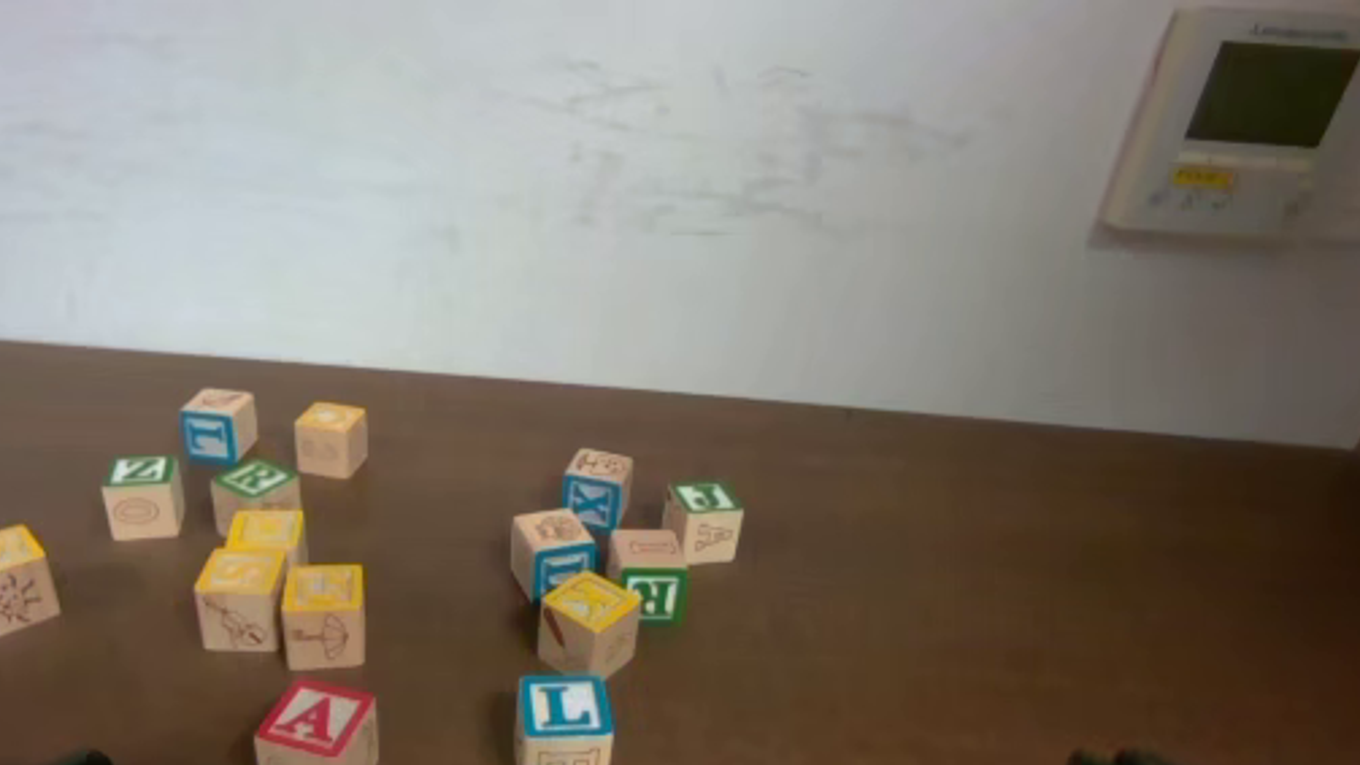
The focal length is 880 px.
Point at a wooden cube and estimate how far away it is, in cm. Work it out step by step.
Location: (320, 728)
Edges: (257, 732), (374, 763)
Size in the image = sqrt((374 - 257)**2 + (763 - 732)**2) = 121 px
True size ~ 4.1 cm
Depth = focal length * true size / size in the image = 880 * 4.1 / 121 = 29.8 cm
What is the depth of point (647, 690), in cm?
35.8
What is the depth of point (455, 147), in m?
0.558
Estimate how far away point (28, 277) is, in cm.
60.8
